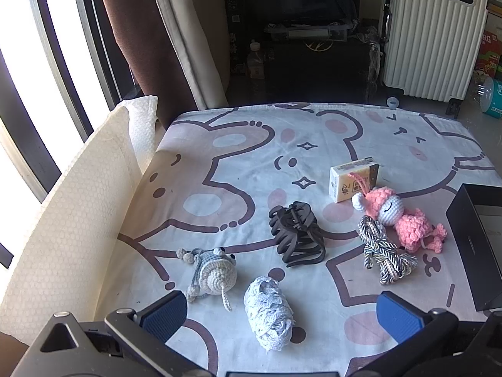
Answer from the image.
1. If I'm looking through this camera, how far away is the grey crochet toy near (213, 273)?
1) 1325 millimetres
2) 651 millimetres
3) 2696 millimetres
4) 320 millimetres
4
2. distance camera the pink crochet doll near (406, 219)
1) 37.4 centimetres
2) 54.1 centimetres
1
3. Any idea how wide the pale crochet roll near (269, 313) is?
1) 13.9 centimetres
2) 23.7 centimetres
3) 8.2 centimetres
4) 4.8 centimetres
4
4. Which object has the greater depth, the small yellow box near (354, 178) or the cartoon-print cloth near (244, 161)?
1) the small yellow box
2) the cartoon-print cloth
2
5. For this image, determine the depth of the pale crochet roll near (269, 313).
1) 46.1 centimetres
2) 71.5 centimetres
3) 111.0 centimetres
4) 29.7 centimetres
4
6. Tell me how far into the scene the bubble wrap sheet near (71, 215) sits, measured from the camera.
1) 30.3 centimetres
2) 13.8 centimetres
1
